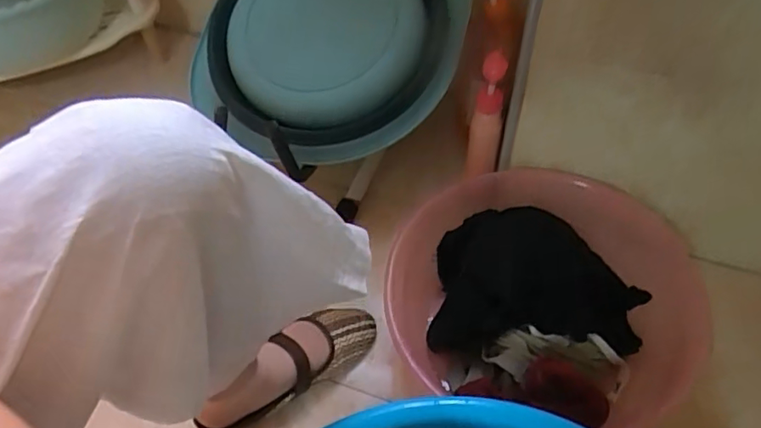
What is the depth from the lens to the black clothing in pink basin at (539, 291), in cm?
72.6
